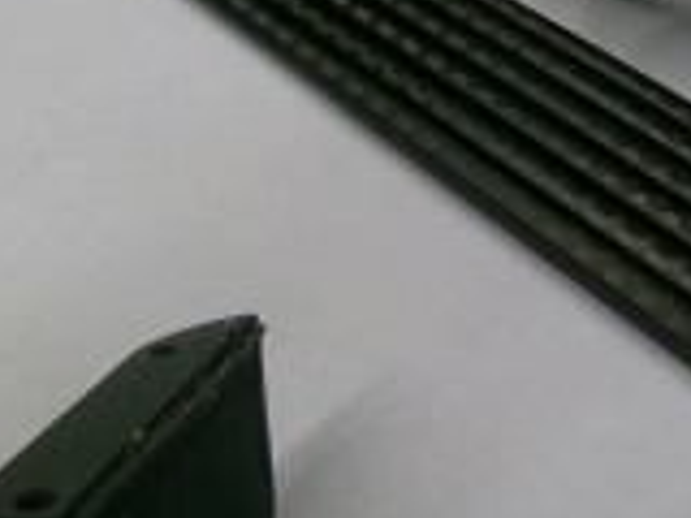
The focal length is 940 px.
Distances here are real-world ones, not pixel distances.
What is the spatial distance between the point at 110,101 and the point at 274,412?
5.7cm

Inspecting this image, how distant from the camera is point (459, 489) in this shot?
107 mm

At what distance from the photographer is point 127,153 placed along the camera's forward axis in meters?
0.14

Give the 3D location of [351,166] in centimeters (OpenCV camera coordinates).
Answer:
(0.2, -1.3, 13.5)

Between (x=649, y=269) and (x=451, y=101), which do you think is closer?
(x=649, y=269)

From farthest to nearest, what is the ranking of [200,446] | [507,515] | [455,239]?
1. [455,239]
2. [507,515]
3. [200,446]

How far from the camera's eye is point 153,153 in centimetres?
14.0

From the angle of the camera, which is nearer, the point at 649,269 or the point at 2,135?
the point at 649,269

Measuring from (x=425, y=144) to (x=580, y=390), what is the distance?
4.1 cm

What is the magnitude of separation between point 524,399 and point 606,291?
18 millimetres

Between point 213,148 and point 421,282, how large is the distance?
37 millimetres

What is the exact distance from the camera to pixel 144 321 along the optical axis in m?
0.12

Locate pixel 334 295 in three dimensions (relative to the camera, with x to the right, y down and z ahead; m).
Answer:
(-0.001, 0.005, 0.124)

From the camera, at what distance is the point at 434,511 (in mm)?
106

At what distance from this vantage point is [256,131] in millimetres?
141

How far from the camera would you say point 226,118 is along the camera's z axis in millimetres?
143

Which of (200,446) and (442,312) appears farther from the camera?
(442,312)

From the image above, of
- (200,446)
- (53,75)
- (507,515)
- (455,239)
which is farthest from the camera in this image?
(53,75)

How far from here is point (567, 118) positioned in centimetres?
13.1

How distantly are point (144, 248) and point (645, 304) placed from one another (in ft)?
0.21

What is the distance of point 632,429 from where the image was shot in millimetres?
108

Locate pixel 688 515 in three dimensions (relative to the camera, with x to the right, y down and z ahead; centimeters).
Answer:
(3.9, 3.0, 10.1)
